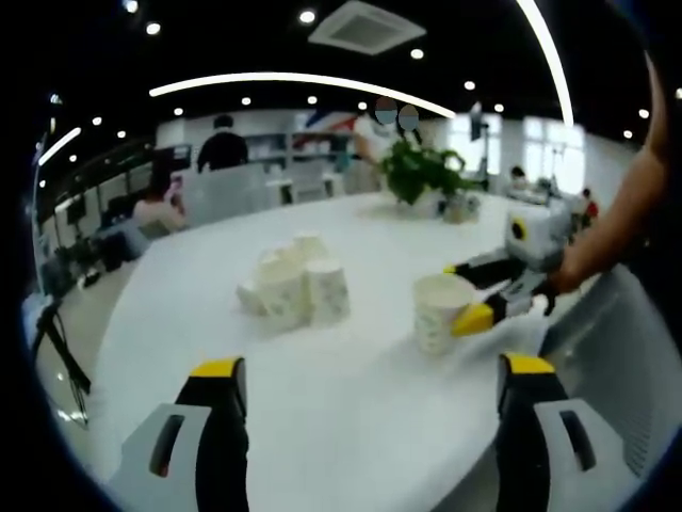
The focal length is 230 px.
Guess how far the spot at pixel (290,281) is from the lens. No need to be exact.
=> 27 cm
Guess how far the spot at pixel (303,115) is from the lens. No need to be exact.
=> 449 cm
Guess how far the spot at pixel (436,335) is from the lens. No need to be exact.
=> 24 cm
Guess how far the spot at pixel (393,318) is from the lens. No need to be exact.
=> 33 cm
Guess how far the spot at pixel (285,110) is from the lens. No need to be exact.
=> 420 cm
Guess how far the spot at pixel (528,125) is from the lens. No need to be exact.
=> 341 cm
